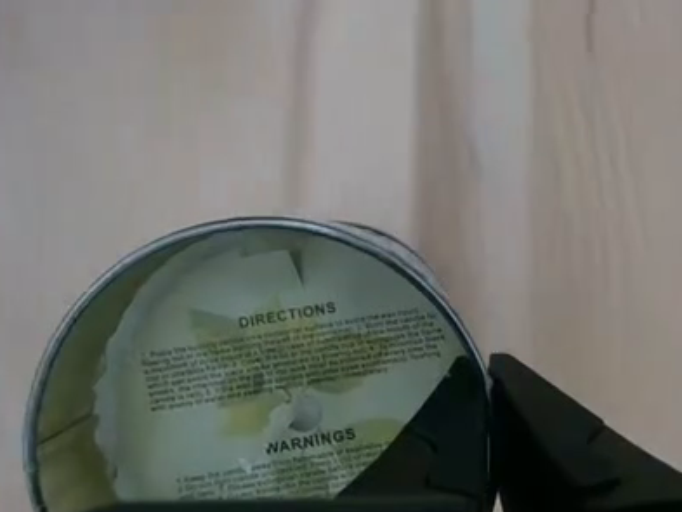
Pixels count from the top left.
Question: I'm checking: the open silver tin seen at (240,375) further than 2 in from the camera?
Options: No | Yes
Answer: Yes

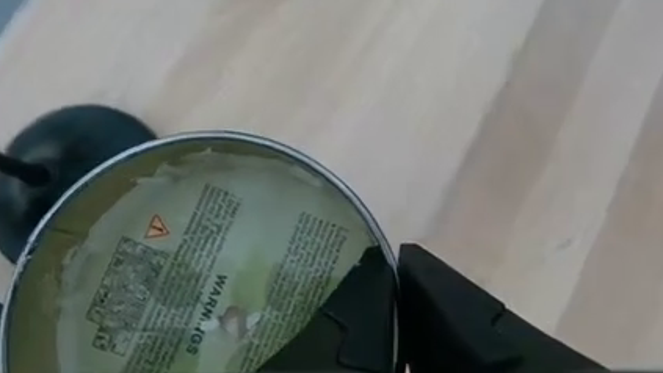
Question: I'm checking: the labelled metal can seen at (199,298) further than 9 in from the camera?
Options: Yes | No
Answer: No

